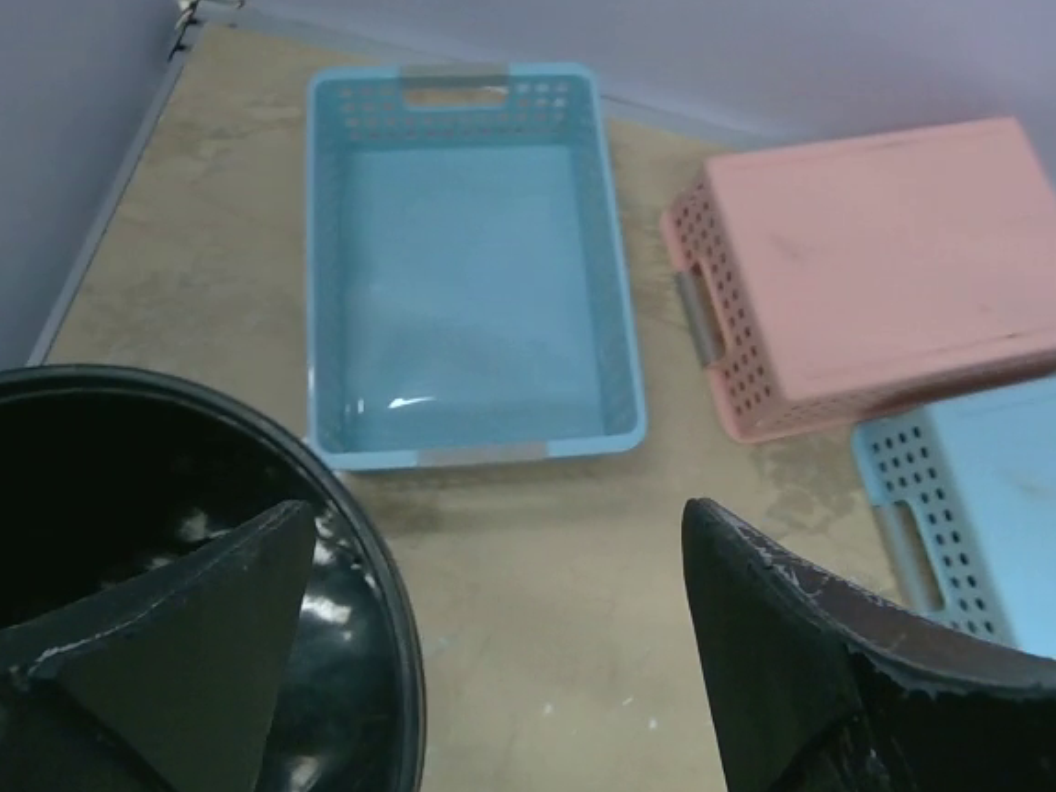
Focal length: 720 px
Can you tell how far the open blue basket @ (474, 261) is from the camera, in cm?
56.8 centimeters
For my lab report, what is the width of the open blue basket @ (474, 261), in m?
0.212 meters
